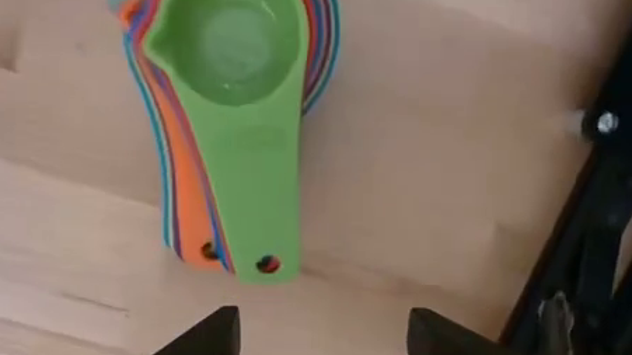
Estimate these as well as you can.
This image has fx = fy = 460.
**Question:** Please report the distance between the fingertips and the measuring cups @ 233,107.
**Answer:** Something like 9cm.

